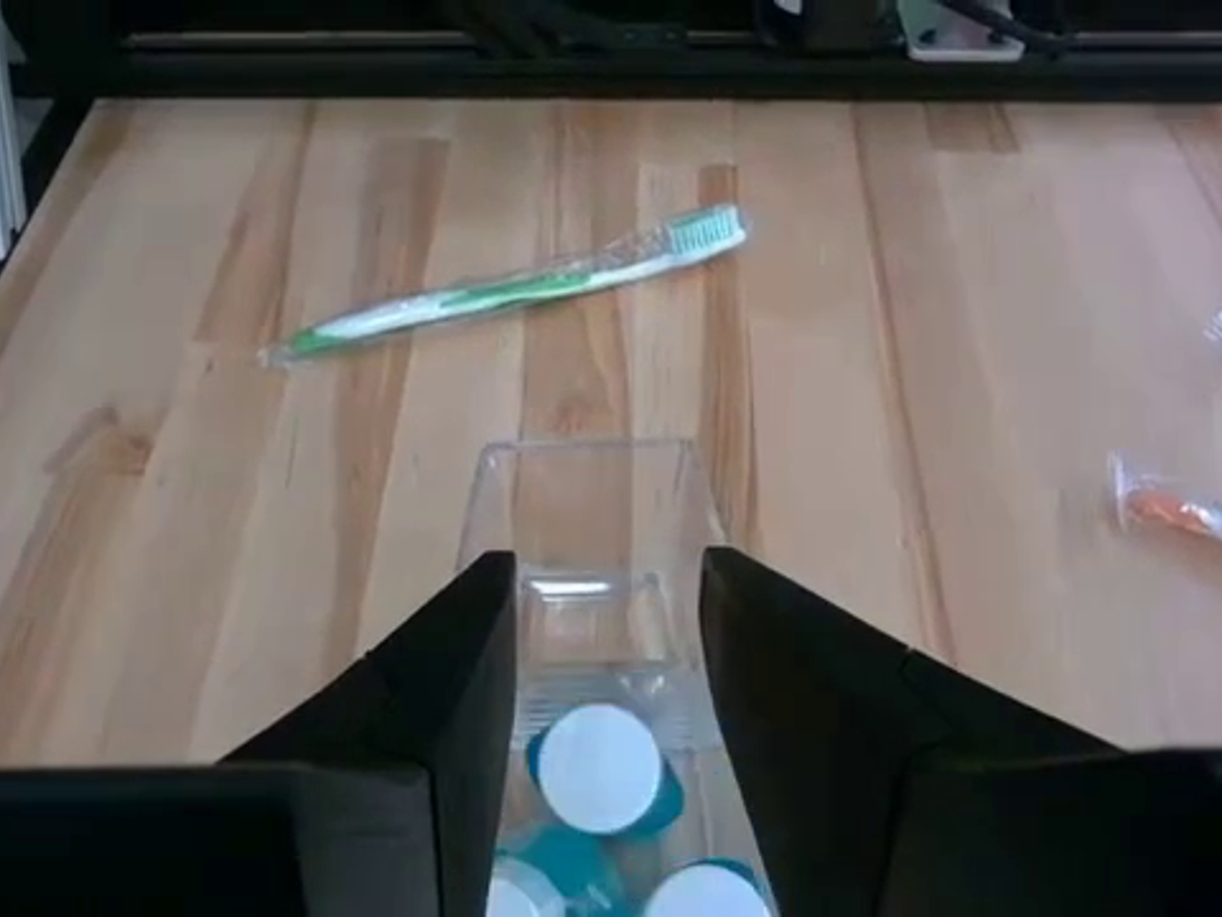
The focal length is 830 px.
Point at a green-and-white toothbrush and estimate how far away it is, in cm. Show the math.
Position in the image: (698, 233)
Edge pixels: (267, 362), (741, 224)
Size in the image = √((741 - 267)² + (362 - 224)²) = 494 px
Actual size ≈ 19.5 cm
Distance from the camera = focal length × actual size / size in the image = 830 × 19.5 / 494 = 32.8 cm
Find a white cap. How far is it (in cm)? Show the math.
Position in the image: (596, 750)
Edge pixels: (554, 723), (645, 813)
Size in the image = √((645 - 554)² + (813 - 723)²) = 128 px
Actual size ≈ 2.2 cm
Distance from the camera = focal length × actual size / size in the image = 830 × 2.2 / 128 = 14.3 cm
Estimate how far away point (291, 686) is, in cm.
25.9
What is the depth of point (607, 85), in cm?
39.0
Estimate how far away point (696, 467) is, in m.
0.292
